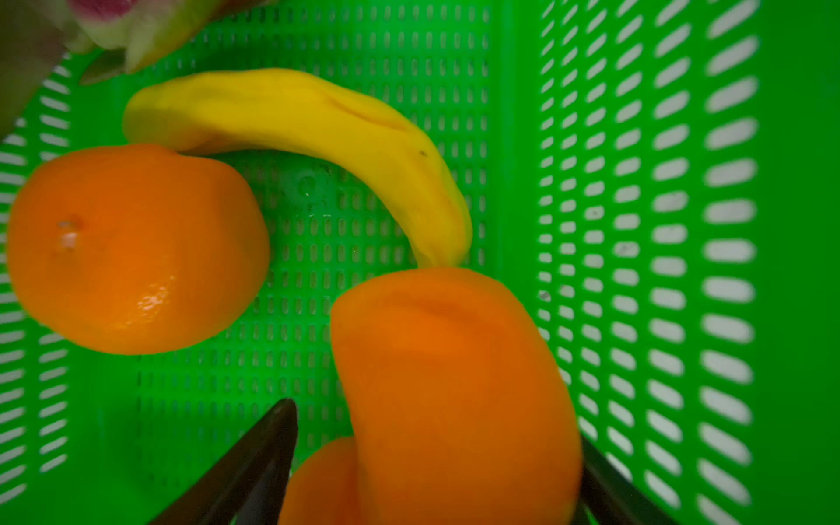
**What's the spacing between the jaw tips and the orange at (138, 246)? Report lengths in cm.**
9.4 cm

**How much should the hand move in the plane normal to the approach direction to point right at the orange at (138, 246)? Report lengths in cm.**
left by 7.8 cm; up by 4.9 cm

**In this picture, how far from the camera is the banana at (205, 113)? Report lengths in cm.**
10.6 cm

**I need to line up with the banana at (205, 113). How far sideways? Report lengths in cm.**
left by 7.1 cm

